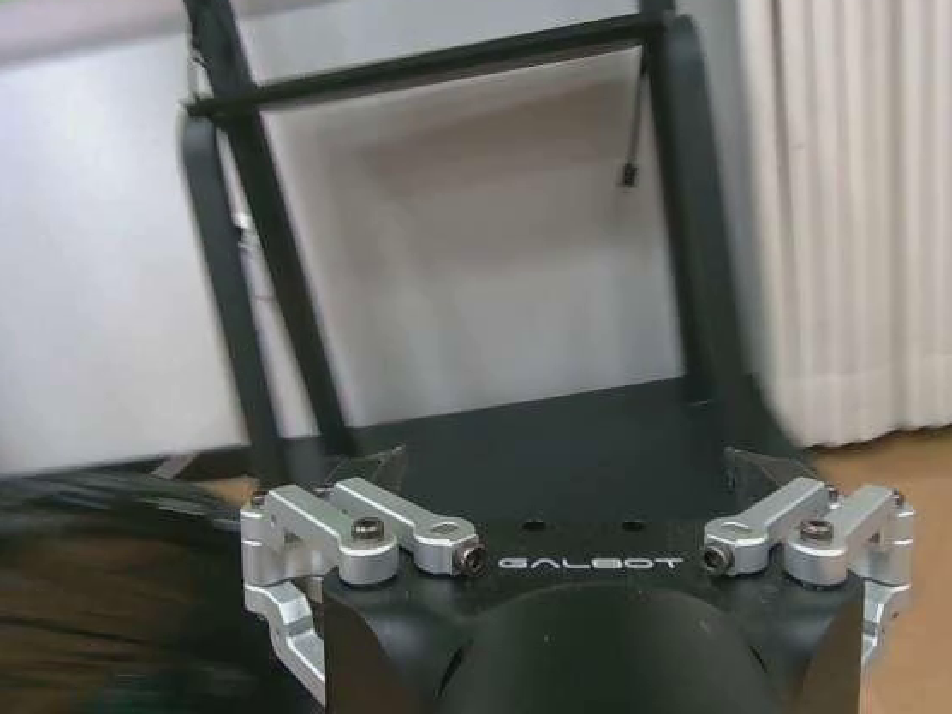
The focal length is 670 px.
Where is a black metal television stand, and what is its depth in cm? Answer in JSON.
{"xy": [629, 449], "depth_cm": 85.7}
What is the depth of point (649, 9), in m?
0.775
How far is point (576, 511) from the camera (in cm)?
75.5
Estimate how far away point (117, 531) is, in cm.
31.8
